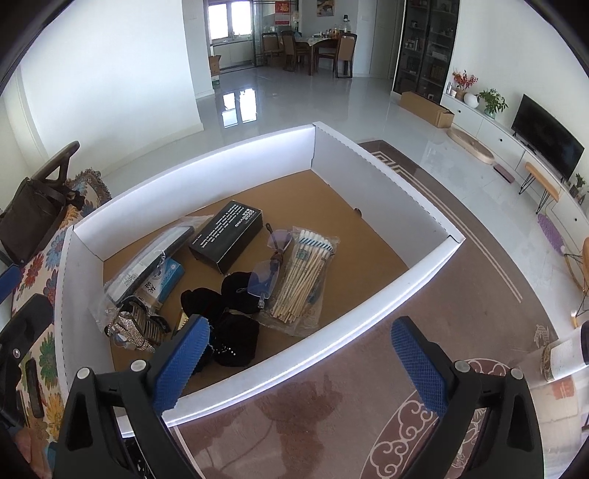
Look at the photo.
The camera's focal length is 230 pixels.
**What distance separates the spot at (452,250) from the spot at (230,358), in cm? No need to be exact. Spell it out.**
Twenty-nine centimetres.

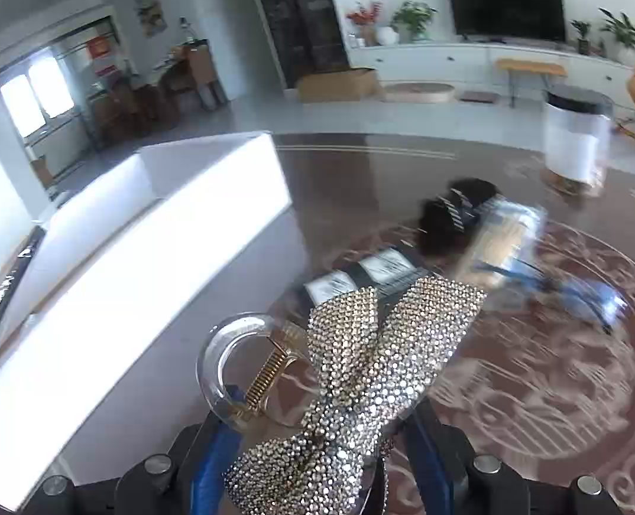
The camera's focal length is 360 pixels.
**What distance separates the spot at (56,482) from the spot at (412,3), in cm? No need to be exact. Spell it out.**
Three hundred twenty-nine centimetres.

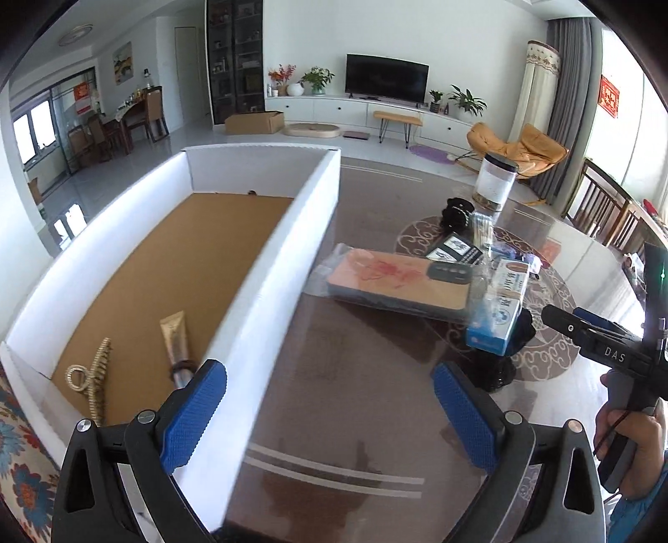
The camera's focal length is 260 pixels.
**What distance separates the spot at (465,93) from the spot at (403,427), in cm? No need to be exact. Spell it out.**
Three hundred sixteen centimetres.

